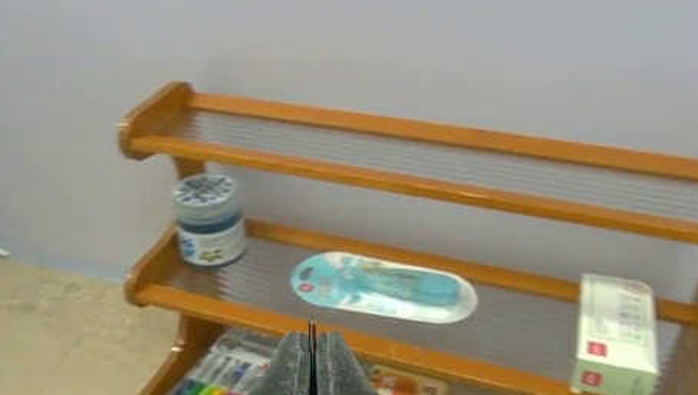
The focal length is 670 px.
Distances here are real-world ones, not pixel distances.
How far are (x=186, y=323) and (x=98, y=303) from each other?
19.1cm

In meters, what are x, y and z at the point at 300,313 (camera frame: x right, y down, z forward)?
(-0.043, 0.102, 0.580)

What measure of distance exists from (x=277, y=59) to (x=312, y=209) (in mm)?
152

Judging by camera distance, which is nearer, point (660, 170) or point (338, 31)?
point (660, 170)

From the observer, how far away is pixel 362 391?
0.103 metres

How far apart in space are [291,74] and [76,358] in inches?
16.16

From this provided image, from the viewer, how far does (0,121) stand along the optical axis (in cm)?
79.3

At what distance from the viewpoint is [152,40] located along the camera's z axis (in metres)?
0.664

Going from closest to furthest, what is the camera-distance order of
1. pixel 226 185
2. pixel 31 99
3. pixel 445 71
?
pixel 445 71 → pixel 226 185 → pixel 31 99

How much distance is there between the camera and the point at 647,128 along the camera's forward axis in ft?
1.832

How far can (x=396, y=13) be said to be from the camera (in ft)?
1.886

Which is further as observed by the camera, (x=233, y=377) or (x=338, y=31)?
(x=233, y=377)

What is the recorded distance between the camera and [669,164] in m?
0.518

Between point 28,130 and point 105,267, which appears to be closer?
point 28,130

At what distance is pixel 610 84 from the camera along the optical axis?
0.549 metres

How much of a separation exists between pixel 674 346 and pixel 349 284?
272 millimetres

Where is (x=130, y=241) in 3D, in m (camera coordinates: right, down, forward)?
(-0.273, 0.055, 0.825)

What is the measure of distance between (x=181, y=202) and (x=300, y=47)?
0.176 meters

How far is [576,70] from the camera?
0.552 meters

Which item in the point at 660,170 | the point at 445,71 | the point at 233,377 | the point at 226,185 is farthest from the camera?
the point at 233,377

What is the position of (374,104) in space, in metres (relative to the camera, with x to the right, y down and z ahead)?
(0.022, -0.083, 0.622)

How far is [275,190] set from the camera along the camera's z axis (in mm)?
691

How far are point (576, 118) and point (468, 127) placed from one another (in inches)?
3.52
